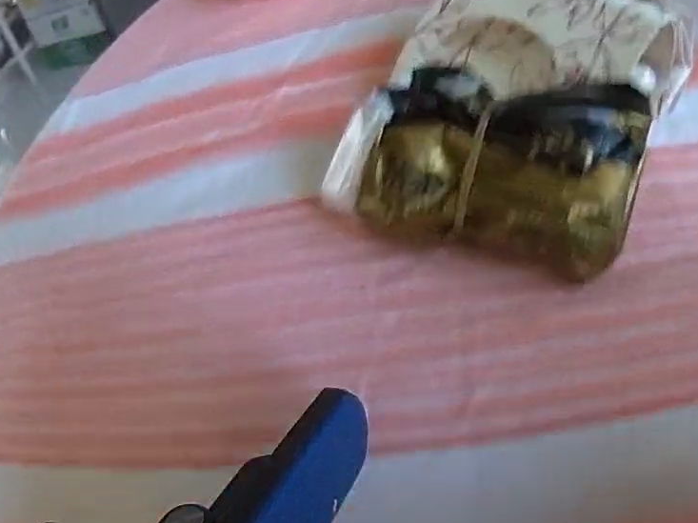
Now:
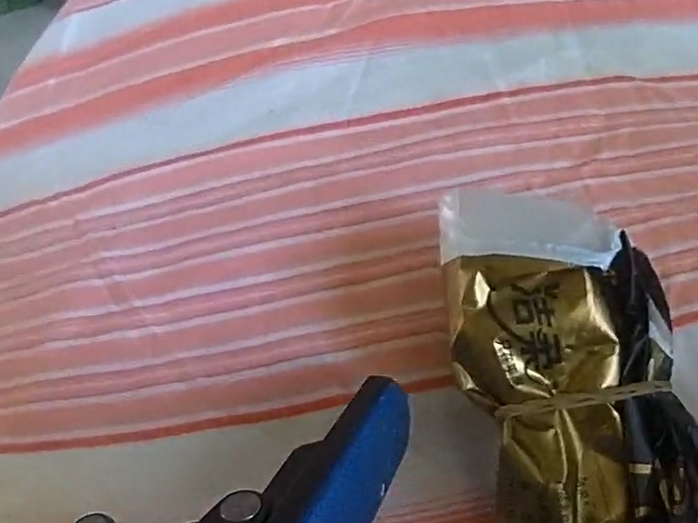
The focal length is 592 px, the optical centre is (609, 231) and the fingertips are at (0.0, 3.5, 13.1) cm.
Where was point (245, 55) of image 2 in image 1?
[180, 150]
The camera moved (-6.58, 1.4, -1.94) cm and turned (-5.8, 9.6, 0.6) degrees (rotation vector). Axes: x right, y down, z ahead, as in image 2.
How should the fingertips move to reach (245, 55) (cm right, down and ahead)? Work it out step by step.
Same point in image 1: (180, 150)
Lens distortion: too large to triangulate
Depth ≈ 16.5 cm
Right of the camera ≈ -12.2 cm
Down from the camera ≈ -5.9 cm
Offset = (right, down, depth) − fingertips = (-12.2, -5.9, 16.5) − (0.0, 3.5, 13.1) = (-12.2, -9.4, 3.4) cm
Would the fingertips close on that exact spot? no
